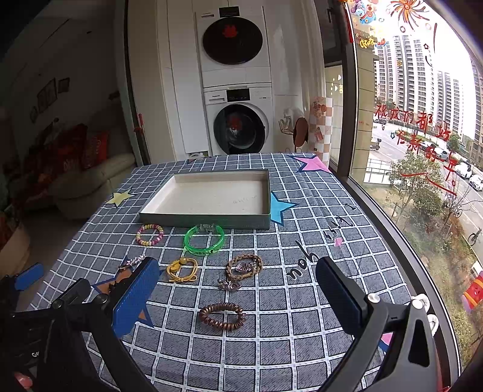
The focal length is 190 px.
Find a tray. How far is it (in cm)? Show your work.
Location: (232, 199)
Opposite edges: (149, 199), (270, 199)
Size in the image = 270 - 149 = 121 px
True size ≈ 30.0 cm
Depth = focal length · true size / size in the image = 190 · 30.0 / 121 = 47.1 cm
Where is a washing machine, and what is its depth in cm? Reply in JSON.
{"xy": [238, 113], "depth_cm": 139.5}
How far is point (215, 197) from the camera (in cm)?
46.4
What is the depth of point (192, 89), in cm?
137.1
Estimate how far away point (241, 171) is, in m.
0.519
